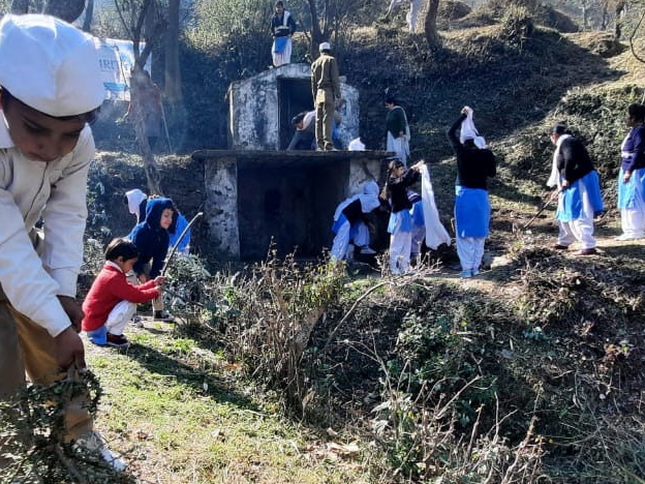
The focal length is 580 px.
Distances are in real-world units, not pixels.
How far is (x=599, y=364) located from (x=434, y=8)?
13.2 meters

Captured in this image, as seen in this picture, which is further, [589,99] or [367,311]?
[589,99]

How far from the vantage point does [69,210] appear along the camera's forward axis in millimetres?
2574

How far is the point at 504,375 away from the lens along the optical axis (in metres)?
5.85

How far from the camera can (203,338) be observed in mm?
6337

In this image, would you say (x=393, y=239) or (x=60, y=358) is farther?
(x=393, y=239)

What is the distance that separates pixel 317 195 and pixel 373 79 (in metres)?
5.93

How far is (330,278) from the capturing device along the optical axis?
229 inches

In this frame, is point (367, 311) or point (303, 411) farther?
point (367, 311)

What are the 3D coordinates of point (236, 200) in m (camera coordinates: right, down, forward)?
(-1.64, -0.76, 11.21)

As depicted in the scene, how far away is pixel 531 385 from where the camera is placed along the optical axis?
581cm

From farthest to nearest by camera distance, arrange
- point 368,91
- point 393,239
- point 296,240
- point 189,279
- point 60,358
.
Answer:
1. point 368,91
2. point 296,240
3. point 393,239
4. point 189,279
5. point 60,358

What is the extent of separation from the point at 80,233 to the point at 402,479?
304 centimetres

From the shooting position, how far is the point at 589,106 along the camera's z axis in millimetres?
12721

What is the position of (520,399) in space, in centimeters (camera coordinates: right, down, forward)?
(199, 160, 578)

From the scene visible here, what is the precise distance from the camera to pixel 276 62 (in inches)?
617

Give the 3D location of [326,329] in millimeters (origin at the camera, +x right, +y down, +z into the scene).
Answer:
(38, 946, 6157)

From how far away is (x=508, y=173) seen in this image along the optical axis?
508 inches

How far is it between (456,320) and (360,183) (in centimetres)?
555

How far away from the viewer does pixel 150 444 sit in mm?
3567

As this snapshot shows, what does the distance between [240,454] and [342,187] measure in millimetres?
8423

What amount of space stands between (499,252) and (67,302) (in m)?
8.01

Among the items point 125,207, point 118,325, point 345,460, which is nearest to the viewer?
point 345,460
